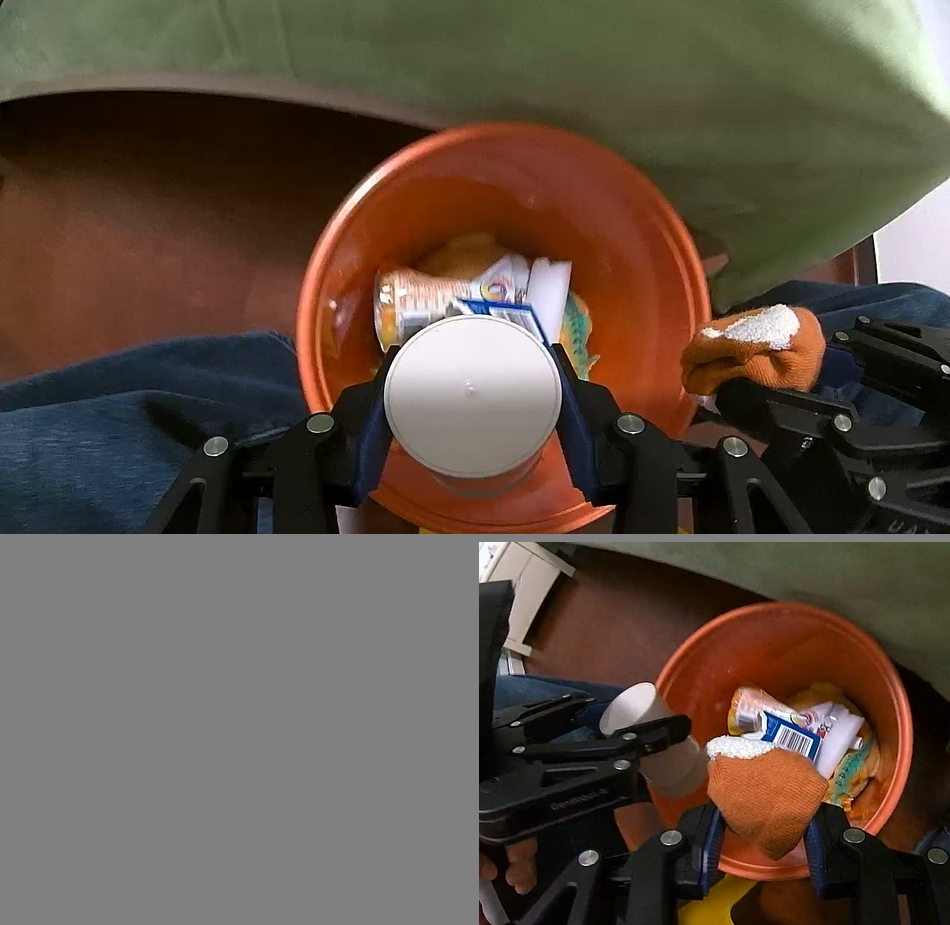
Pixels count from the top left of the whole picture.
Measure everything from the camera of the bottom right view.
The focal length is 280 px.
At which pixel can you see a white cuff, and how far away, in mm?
[740,748], 101 mm

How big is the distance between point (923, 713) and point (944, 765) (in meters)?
0.099

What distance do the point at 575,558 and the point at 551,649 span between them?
645mm

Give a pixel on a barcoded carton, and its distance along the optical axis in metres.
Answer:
[793, 740], 0.278 metres

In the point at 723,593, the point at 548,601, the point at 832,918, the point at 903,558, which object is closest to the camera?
the point at 903,558

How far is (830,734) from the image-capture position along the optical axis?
0.928 ft

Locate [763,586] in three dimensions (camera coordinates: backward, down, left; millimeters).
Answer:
(-244, -144, -43)

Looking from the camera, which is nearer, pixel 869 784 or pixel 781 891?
pixel 869 784

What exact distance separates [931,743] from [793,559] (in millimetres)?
389

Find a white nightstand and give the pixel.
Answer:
(522, 575)

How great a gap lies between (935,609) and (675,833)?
0.522 feet

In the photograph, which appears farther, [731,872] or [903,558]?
[731,872]

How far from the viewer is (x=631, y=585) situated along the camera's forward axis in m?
0.866

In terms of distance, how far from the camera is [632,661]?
0.771 m

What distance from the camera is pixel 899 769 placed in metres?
0.152

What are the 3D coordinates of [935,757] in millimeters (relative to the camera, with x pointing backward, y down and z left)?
(-353, 47, -359)

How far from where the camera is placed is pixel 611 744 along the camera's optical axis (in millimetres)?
124

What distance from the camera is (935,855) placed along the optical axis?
5.4 cm

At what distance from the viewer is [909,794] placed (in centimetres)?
36.9

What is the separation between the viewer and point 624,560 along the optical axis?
95.2cm
